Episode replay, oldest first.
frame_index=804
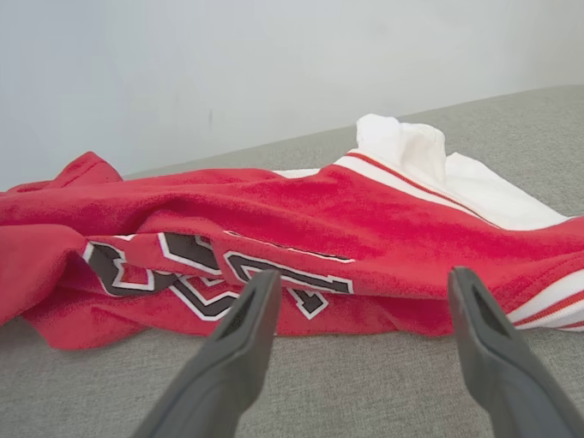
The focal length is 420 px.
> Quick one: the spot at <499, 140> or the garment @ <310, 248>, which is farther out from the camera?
The spot at <499, 140>
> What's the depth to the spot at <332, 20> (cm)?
About 57.2 cm
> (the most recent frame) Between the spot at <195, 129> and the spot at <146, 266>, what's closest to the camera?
The spot at <146, 266>
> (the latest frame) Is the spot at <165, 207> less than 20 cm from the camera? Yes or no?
No
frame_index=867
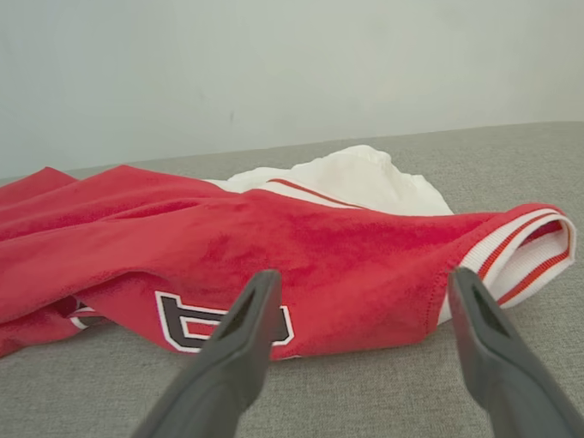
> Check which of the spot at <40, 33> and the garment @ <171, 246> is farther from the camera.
The spot at <40, 33>
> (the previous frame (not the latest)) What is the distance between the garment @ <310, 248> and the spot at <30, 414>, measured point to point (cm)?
About 16.3 cm
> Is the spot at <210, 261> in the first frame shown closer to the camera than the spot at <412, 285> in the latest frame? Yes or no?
No
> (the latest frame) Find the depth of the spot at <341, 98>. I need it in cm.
About 62.6 cm
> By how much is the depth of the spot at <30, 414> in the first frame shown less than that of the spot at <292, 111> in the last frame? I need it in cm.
41.8 cm
